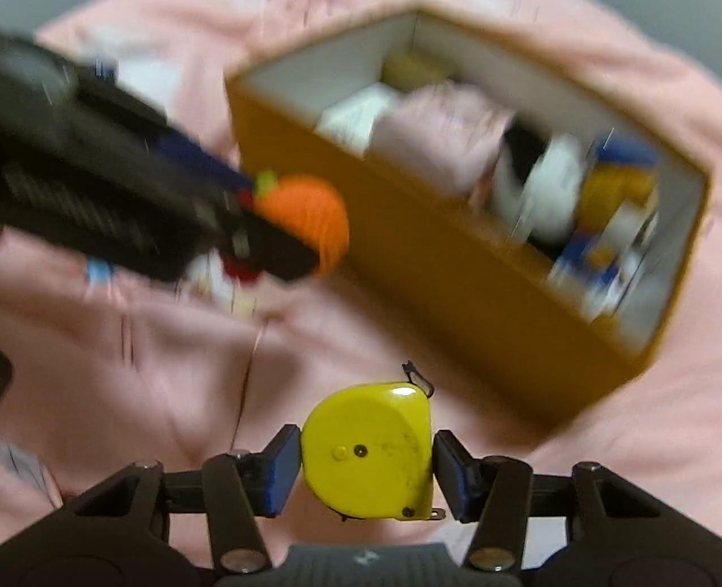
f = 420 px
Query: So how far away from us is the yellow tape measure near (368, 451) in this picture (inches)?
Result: 5.6
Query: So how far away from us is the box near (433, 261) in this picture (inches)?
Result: 8.6
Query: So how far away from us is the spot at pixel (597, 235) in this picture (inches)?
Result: 9.9
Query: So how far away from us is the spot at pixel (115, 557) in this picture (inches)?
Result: 1.9
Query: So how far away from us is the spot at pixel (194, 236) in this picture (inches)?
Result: 3.5
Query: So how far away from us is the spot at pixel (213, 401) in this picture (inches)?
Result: 9.5
